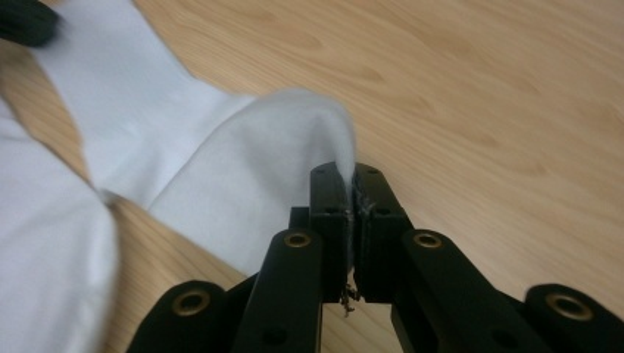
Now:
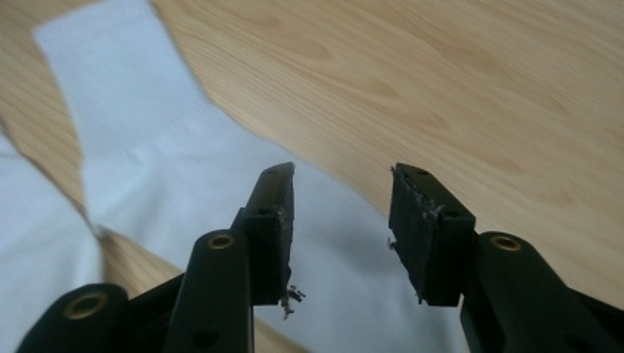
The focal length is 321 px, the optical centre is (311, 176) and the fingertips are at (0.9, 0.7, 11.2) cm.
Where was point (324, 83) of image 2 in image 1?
[315, 70]
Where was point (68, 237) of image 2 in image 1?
[83, 210]
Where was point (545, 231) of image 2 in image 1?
[522, 199]
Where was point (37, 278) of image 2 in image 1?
[57, 247]
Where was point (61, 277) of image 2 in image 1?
[79, 245]
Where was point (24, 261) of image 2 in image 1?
[43, 232]
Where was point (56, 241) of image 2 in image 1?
[71, 213]
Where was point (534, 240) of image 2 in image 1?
[513, 207]
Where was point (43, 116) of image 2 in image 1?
[50, 103]
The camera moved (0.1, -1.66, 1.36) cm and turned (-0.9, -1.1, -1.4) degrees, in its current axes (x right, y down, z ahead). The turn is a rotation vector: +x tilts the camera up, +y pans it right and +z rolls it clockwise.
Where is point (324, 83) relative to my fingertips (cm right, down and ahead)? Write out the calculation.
Match in image 1: (315, 70)
Lens distortion: small
Without the rotation = (315, 70) rotated by (0.9, 1.1, 1.4) degrees = (324, 65)
Disparity in y = 65 - 83 = -18 px
Pixels from centre = 65 - 176 = -111 px
Depth = (focal length * move down - pixels from centre * move ahead) / disparity = (321 * (-1.66) - (-111) * 1.36) / (-18) = (-532.86 - (-150.96)) / (-18) = -381.9 / (-18) = 21.2 cm
Right of the camera = (x - centre x) * depth / focal length = (324 - 311) * 21.2 / 321 = 0.9 cm
Down from the camera = (y - centre y) * depth / focal length = (83 - 176) * 21.2 / 321 = -6.1 cm
Offset = (right, down, depth) - fingertips = (0.9, -6.1, 21.2) - (0.9, 0.7, 11.2) = (0.0, -6.8, 10.0) cm
Would the fingertips close on that exact spot? no
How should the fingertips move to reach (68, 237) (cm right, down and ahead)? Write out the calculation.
Match in image 1: (83, 210)
Lens distortion: small
Without the rotation = (83, 210) rotated by (0.9, 1.1, 1.4) degrees = (92, 199)
Disparity in y = 199 - 237 = -38 px
Pixels from centre = 199 - 176 = 23 px
Depth = (focal length * move down - pixels from centre * move ahead) / disparity = (321 * (-1.66) - 23 * 1.36) / (-38) = (-532.86 - 31.28) / (-38) = -564.14 / (-38) = 14.8 cm
Right of the camera = (x - centre x) * depth / focal length = (68 - 311) * 14.8 / 321 = -11.2 cm
Down from the camera = (y - centre y) * depth / focal length = (237 - 176) * 14.8 / 321 = 2.8 cm
Offset = (right, down, depth) - fingertips = (-11.2, 2.8, 14.8) - (0.9, 0.7, 11.2) = (-12.1, 2.1, 3.6) cm
Would the fingertips close on that exact spot? no
